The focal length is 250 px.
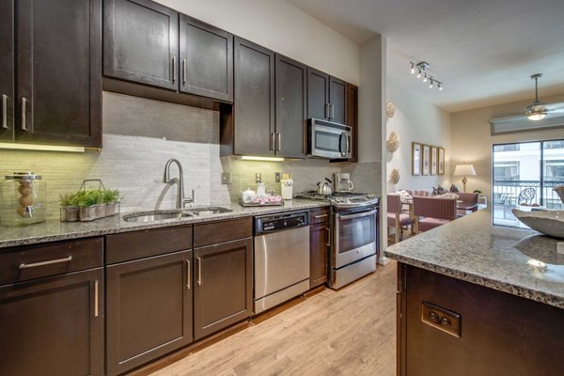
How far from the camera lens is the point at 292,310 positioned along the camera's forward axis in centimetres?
224

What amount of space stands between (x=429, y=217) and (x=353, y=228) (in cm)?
197

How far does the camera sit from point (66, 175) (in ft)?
5.69

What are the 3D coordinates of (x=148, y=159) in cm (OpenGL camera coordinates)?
(-111, 24, -205)

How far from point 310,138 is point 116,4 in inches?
77.3

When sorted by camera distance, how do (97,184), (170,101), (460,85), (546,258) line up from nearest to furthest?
(546,258) < (97,184) < (170,101) < (460,85)

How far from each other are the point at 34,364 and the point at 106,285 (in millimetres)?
427

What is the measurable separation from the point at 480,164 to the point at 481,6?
5242 millimetres

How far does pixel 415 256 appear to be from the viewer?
2.92ft

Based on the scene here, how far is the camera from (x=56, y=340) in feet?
4.07

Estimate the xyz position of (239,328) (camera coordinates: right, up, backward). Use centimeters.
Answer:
(-34, -113, -197)

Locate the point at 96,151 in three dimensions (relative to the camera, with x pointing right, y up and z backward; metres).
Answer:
(-1.39, 0.27, -1.83)

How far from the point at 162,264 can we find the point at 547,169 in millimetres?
8492

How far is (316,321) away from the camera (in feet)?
6.78

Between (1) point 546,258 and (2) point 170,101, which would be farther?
(2) point 170,101

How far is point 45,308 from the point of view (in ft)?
3.97

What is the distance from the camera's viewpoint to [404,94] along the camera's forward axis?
543 cm

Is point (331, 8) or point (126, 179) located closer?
point (126, 179)

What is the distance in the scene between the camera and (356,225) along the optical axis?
278 cm

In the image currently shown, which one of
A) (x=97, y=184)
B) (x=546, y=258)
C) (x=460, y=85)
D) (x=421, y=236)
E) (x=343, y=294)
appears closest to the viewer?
(x=546, y=258)

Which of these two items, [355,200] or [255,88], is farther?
[355,200]

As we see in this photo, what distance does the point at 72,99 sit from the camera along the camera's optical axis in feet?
4.97

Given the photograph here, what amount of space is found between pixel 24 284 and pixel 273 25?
2950 millimetres
